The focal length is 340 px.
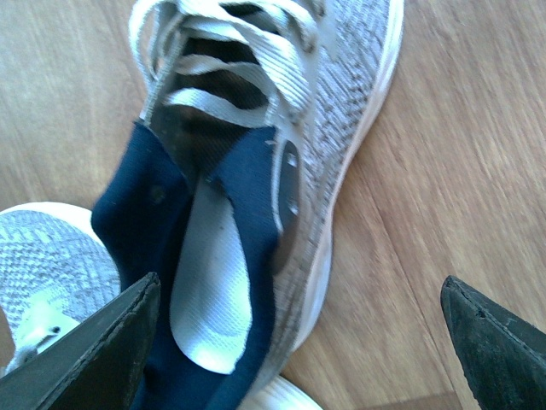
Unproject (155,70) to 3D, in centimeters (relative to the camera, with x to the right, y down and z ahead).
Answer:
(-3.8, -4.5, 11.1)

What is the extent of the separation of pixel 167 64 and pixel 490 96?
0.148m

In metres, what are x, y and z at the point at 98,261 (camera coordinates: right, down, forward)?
(-0.100, 0.030, 0.194)

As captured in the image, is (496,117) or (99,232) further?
(496,117)

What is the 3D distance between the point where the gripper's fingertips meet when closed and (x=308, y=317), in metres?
0.086

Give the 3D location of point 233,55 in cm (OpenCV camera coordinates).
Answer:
(-1.4, -5.3, 11.7)

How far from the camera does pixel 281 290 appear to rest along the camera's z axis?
0.355 ft

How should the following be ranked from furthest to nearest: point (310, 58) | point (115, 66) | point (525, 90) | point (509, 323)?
point (115, 66)
point (525, 90)
point (310, 58)
point (509, 323)

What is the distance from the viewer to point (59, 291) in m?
0.178

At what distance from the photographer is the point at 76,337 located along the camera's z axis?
0.228 feet

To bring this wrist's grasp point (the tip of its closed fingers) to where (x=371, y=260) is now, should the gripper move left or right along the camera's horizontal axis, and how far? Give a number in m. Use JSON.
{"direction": "right", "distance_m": 0.047}

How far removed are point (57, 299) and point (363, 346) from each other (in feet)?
0.554

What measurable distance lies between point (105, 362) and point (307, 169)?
74mm

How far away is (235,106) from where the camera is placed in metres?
0.125

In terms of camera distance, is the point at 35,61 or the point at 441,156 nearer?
the point at 441,156

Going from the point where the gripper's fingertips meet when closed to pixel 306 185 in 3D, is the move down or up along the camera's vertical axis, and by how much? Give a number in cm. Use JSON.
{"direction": "up", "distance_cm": 3.0}

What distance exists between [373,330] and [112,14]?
0.247m

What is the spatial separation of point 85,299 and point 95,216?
0.368 feet

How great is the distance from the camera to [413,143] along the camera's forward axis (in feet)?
0.568

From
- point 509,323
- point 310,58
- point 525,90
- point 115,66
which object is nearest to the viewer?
point 509,323

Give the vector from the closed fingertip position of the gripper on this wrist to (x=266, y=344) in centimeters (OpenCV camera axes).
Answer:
(-1.0, 2.3, 1.3)

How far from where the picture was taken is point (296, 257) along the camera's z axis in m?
0.109

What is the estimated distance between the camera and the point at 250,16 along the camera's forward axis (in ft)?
0.341

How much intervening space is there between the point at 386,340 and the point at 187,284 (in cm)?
11.5

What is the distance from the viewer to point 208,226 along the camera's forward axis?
161mm

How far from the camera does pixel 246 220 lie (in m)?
0.085

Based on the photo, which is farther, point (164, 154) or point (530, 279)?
point (530, 279)
